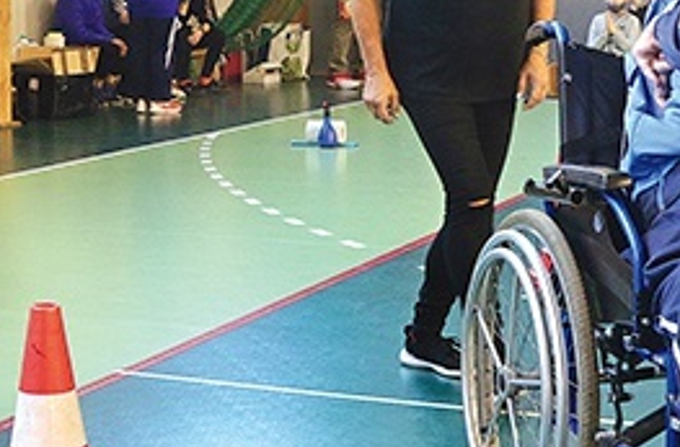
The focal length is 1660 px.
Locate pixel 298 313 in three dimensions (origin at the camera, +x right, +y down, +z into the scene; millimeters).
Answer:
(-110, 241, 4447)

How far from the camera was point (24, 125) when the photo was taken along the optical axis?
354 inches

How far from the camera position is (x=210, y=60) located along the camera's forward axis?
11.3 metres

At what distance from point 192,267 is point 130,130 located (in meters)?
3.85

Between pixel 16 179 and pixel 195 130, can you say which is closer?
pixel 16 179

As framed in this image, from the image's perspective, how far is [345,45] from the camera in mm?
12324

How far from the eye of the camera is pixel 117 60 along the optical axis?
10132mm

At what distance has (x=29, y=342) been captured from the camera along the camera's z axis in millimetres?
2459

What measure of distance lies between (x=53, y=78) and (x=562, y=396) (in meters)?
7.24

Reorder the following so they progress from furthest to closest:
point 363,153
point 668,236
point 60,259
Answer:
point 363,153 → point 60,259 → point 668,236

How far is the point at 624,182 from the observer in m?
2.37

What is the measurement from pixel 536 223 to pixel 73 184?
4.42 meters

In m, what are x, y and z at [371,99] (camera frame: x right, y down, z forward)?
(0.07, -0.27, 3.60)

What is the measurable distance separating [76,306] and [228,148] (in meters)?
3.57

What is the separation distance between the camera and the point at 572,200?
8.53ft

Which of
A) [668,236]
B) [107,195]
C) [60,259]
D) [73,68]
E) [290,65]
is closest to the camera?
[668,236]

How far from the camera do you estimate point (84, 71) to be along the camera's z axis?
9.71 m

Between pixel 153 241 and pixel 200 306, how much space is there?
99 cm

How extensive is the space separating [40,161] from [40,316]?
5174 millimetres

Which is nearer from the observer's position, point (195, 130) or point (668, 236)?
point (668, 236)

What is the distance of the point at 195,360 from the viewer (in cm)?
397

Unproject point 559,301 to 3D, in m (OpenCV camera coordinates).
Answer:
(0.33, 0.12, 2.51)

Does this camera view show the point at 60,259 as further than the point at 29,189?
No
